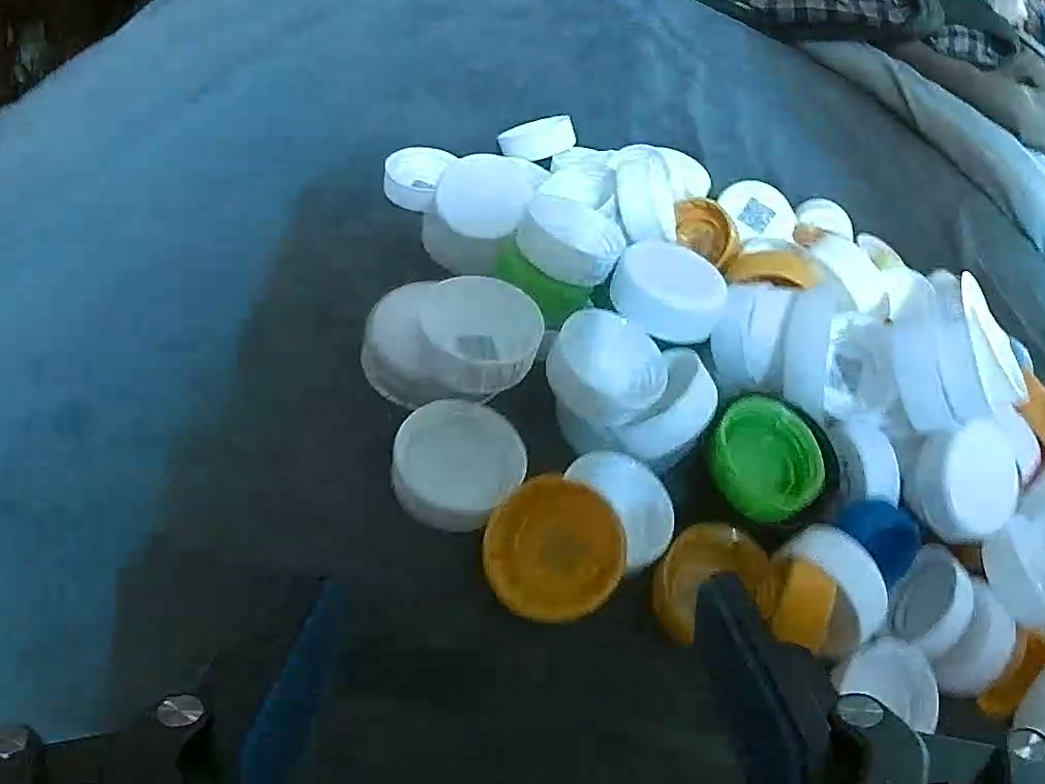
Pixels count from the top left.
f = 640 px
Tell me the distance between the camera and the grey blanket at pixel (73, 420). Round it. Reply in plain English.
The camera is 5 inches from the grey blanket at pixel (73, 420).
Could you estimate how far the yellow cap at pixel (555, 546) is from the camera? Round it. Reply in plain English.
Maybe 5 inches.
